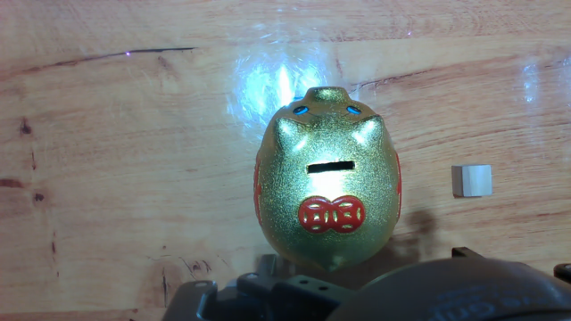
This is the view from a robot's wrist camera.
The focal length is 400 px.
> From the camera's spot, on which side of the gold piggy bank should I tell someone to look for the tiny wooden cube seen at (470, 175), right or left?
right
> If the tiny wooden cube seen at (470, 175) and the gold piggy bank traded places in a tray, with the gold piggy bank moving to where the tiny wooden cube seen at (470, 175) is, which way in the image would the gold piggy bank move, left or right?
right
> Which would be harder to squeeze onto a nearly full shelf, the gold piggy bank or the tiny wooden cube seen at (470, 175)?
the gold piggy bank
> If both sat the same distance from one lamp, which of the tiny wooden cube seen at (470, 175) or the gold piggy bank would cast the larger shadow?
the gold piggy bank
